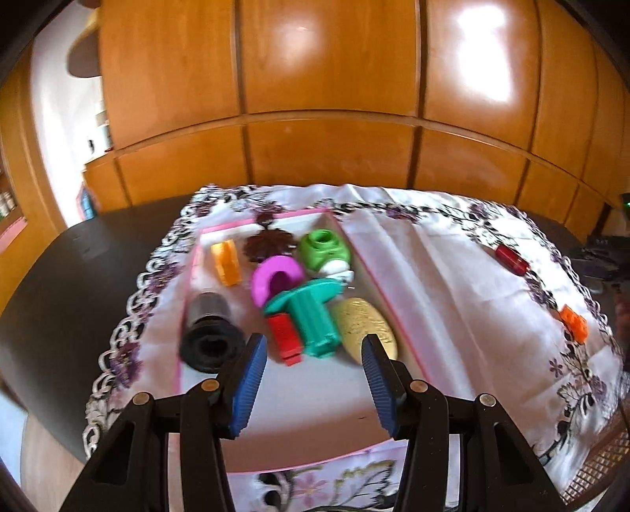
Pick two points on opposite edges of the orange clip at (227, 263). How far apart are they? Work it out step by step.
Real size ≈ 2.9 cm
Opposite edges: (214, 267), (239, 261)
Apparent size = √((239 − 214)² + (267 − 261)²) = 26 px
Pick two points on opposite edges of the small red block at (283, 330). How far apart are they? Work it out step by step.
Real size ≈ 4.5 cm
Opposite edges: (277, 313), (296, 363)
Apparent size = √((296 − 277)² + (363 − 313)²) = 53 px
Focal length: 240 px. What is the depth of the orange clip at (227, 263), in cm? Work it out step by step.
Depth = focal length × real size ÷ apparent size = 240 × 2.9 ÷ 26 = 26.8 cm
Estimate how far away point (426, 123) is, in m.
0.422
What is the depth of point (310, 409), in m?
0.169
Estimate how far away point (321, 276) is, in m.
0.251
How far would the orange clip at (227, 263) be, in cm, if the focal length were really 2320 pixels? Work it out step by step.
Depth = focal length × real size ÷ apparent size = 2320 × 2.9 ÷ 26 = 258.8 cm
